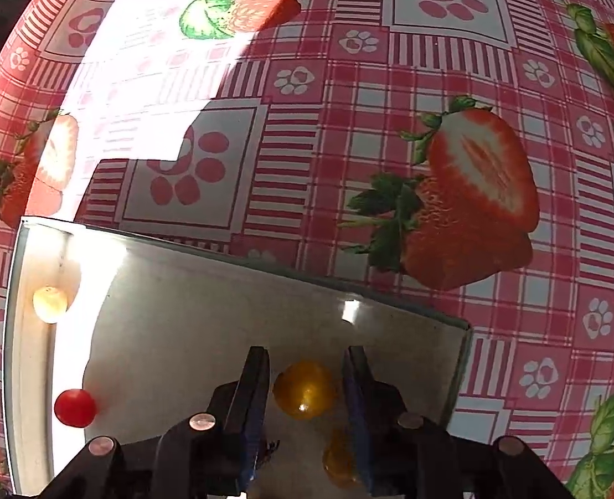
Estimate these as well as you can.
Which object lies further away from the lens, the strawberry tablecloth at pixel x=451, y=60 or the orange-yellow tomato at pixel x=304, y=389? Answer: The strawberry tablecloth.
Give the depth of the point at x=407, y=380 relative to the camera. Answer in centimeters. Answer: 11.9 cm.
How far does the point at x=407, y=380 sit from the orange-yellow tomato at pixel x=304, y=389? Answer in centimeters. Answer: 4.1 cm.
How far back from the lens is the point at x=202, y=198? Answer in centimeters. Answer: 15.1 cm.
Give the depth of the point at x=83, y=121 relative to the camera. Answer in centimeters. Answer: 17.9 cm.
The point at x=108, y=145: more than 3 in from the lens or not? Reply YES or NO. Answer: YES.
